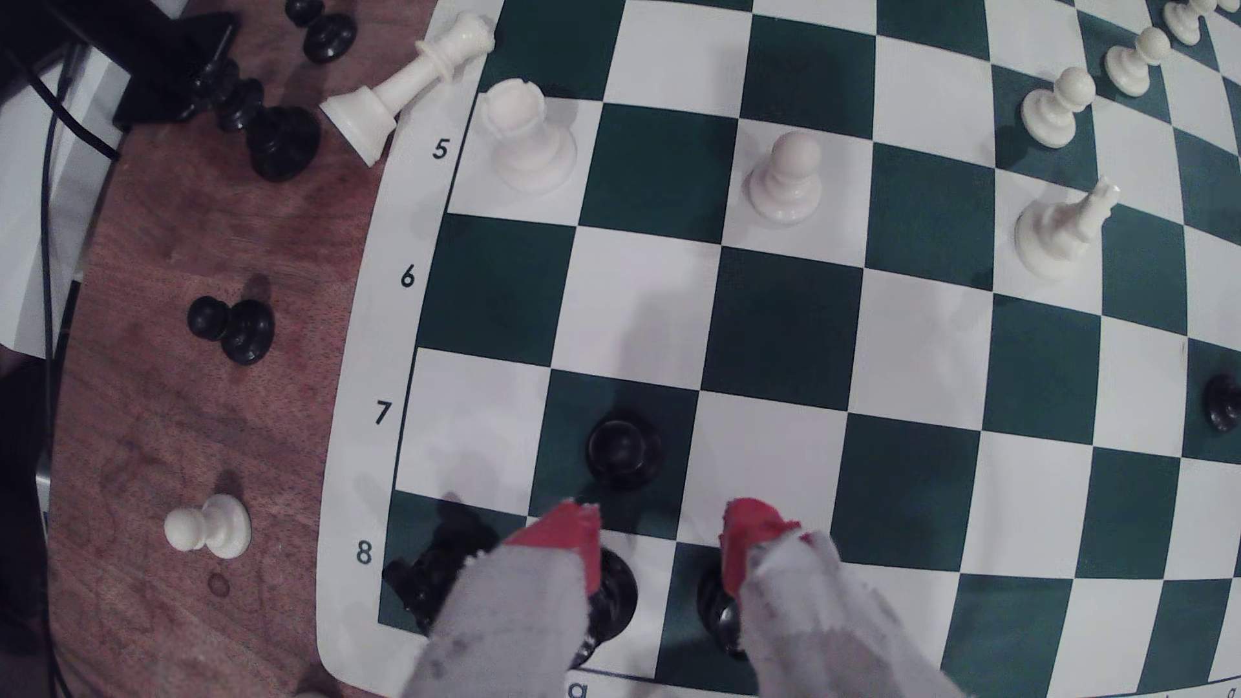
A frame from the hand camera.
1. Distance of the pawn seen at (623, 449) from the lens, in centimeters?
Around 17.9 centimeters.
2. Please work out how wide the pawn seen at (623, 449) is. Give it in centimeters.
I'd say 1.8 centimeters.
